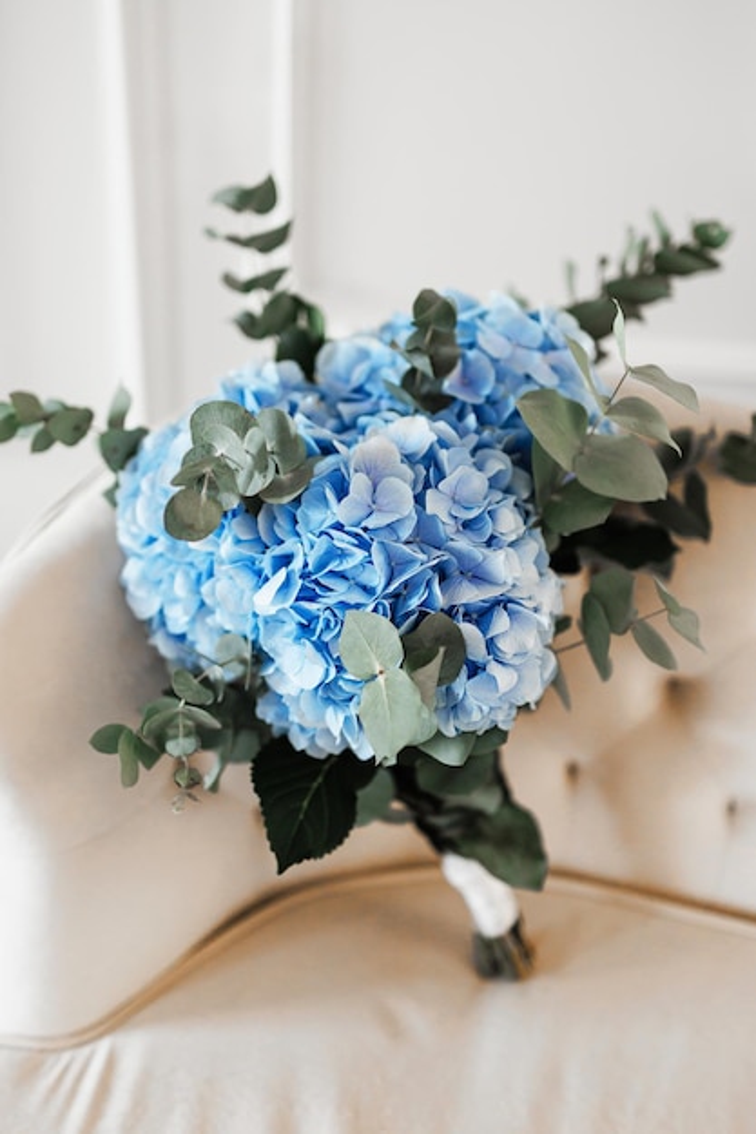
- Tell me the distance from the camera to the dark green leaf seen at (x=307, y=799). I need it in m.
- Around 0.878 metres
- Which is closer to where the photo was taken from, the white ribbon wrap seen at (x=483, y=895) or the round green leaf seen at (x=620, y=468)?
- The round green leaf
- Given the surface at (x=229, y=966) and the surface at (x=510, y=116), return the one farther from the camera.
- The surface at (x=510, y=116)
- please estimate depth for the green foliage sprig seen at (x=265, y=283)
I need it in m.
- Around 0.971 metres
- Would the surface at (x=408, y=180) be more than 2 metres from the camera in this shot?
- No
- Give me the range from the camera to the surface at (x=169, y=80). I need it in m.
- Around 1.324 metres
